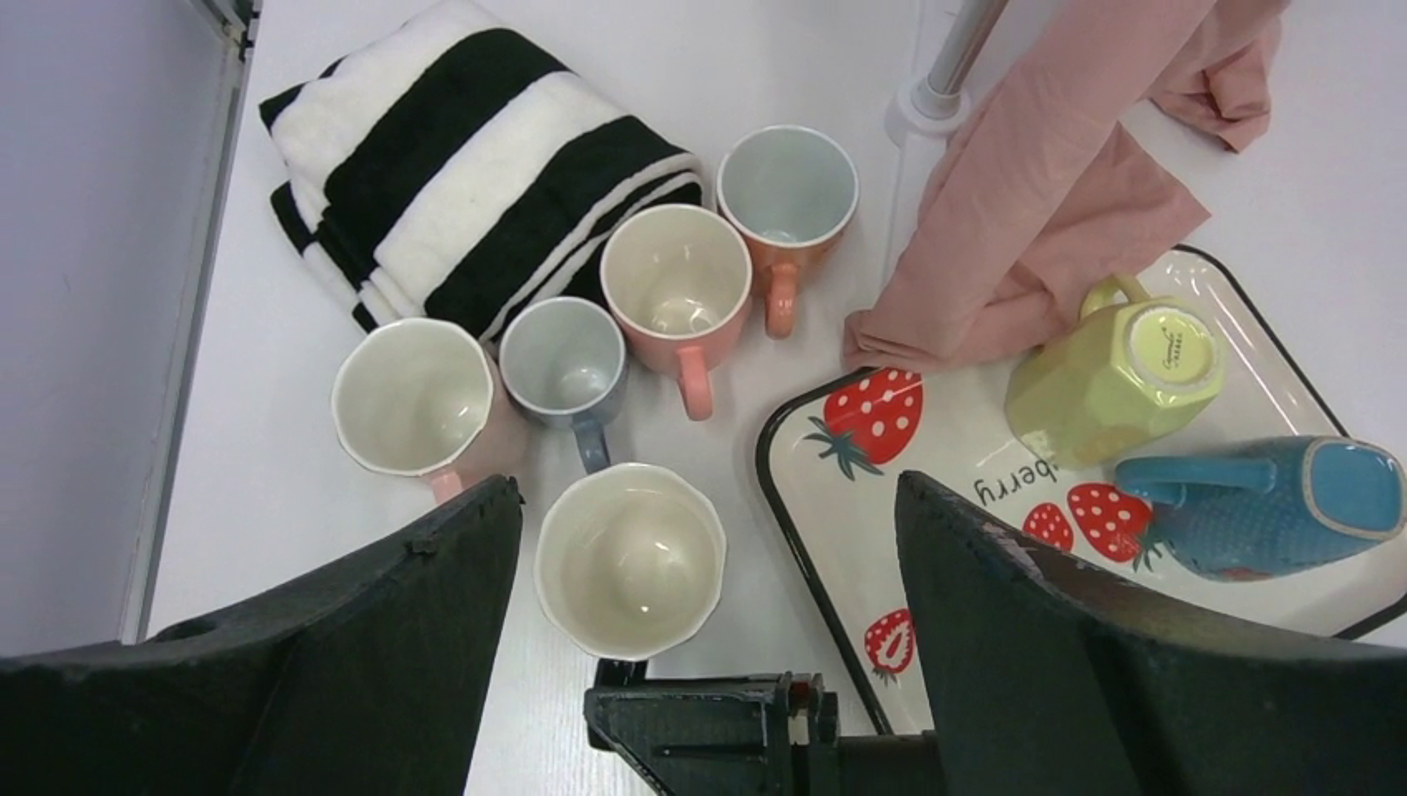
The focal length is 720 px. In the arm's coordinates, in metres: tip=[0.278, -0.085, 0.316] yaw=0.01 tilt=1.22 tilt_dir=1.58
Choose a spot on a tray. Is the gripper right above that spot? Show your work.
Tray: at (833, 504)
Spot straight below the gripper: (711, 596)
Gap right in the image ≈ 0.077 m
Gap up in the image ≈ 0.055 m
Image right, in the arm's axes = (cos(yaw), sin(yaw)) = (cos(0.01), sin(0.01)) = (1.000, 0.010)
Image up, in the arm's axes = (-sin(yaw), cos(yaw)) = (-0.010, 1.000)
Move = gap right · image right + gap up · image up = 0.077 · (1.000, 0.010) + 0.055 · (-0.010, 1.000) = (0.076, 0.056) m
Goal = tip + move = (0.278, -0.085) + (0.076, 0.056) = (0.354, -0.029) m
Length of the move = √(0.076² + 0.056²) = 0.094 m
Lined up (within 0.02 m)? 0.094 ≥ 0.02, so no
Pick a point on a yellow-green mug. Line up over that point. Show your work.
Yellow-green mug: at (1115, 385)
Spot straight below the gripper: (711, 596)
Gap right in the image ≈ 0.209 m
Gap up in the image ≈ 0.096 m
Image right, in the arm's axes = (cos(yaw), sin(yaw)) = (cos(0.01), sin(0.01)) = (1.000, 0.010)
Image up, in the arm's axes = (-sin(yaw), cos(yaw)) = (-0.010, 1.000)
Move = gap right · image right + gap up · image up = 0.209 · (1.000, 0.010) + 0.096 · (-0.010, 1.000) = (0.208, 0.098) m
Goal = tip + move = (0.278, -0.085) + (0.208, 0.098) = (0.486, 0.013) m
Length of the move = √(0.208² + 0.098²) = 0.230 m
Lined up to begin with (within 0.02 m)? 0.230 ≥ 0.02, so no
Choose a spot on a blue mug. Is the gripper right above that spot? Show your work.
Blue mug: at (1281, 506)
Spot straight below the gripper: (711, 596)
Gap right in the image ≈ 0.288 m
Gap up in the image ≈ 0.035 m
Image right, in the arm's axes = (cos(yaw), sin(yaw)) = (cos(0.01), sin(0.01)) = (1.000, 0.010)
Image up, in the arm's axes = (-sin(yaw), cos(yaw)) = (-0.010, 1.000)
Move = gap right · image right + gap up · image up = 0.288 · (1.000, 0.010) + 0.035 · (-0.010, 1.000) = (0.288, 0.038) m
Goal = tip + move = (0.278, -0.085) + (0.288, 0.038) = (0.566, -0.047) m
Length of the move = √(0.288² + 0.038²) = 0.290 m
Lined up (within 0.02 m)? 0.290 ≥ 0.02, so no
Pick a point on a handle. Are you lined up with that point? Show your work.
Handle: at (696, 390)
Spot straight below the gripper: (711, 596)
Gap right in the image ≈ -0.008 m
Gap up in the image ≈ 0.100 m
Image right, in the arm's axes = (cos(yaw), sin(yaw)) = (cos(0.01), sin(0.01)) = (1.000, 0.010)
Image up, in the arm's axes = (-sin(yaw), cos(yaw)) = (-0.010, 1.000)
Move = gap right · image right + gap up · image up = -0.008 · (1.000, 0.010) + 0.100 · (-0.010, 1.000) = (-0.009, 0.100) m
Goal = tip + move = (0.278, -0.085) + (-0.009, 0.100) = (0.269, 0.015) m
Length of the move = √((-0.009)² + 0.100²) = 0.100 m
Lined up (within 0.02 m)? 0.100 ≥ 0.02, so no
